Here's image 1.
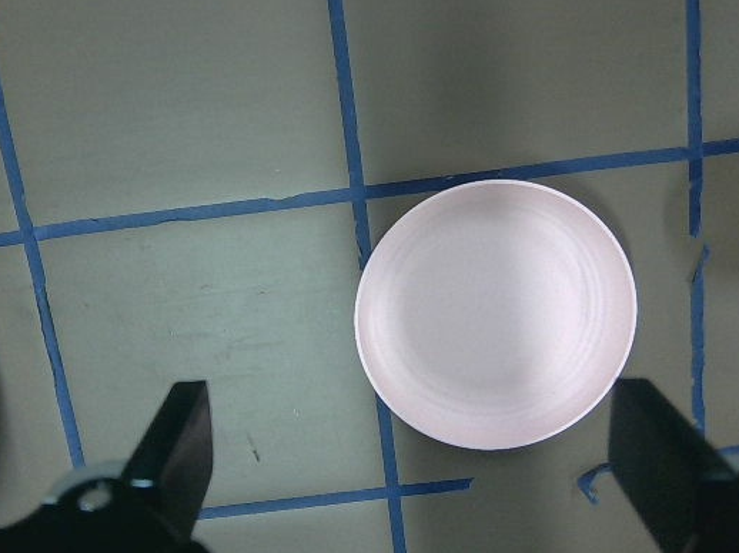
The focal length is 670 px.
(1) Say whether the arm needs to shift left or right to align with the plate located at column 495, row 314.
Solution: right
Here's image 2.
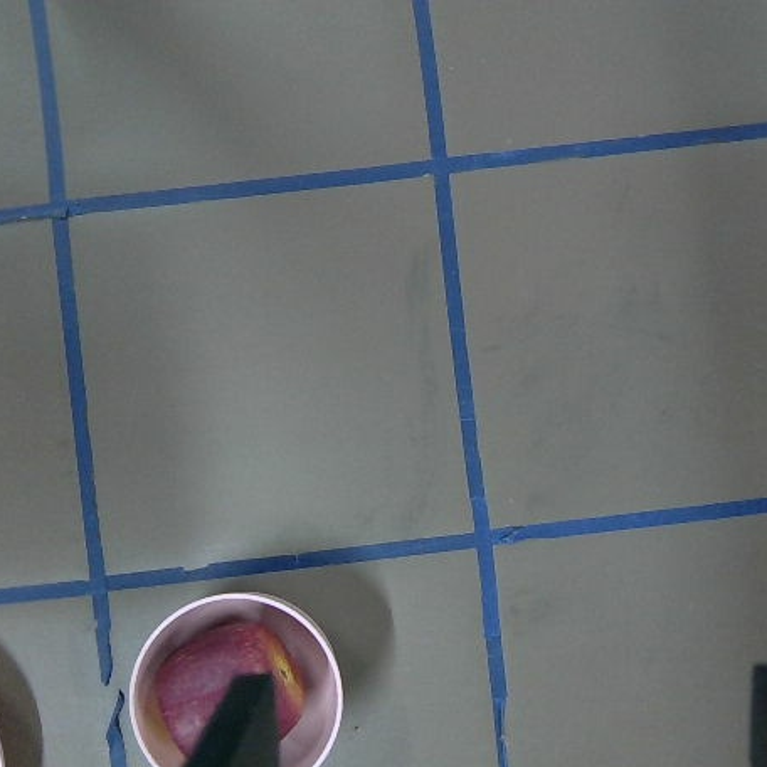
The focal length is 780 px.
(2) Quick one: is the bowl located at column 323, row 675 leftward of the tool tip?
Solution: yes
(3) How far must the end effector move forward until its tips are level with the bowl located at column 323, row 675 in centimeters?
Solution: around 30.9 centimeters
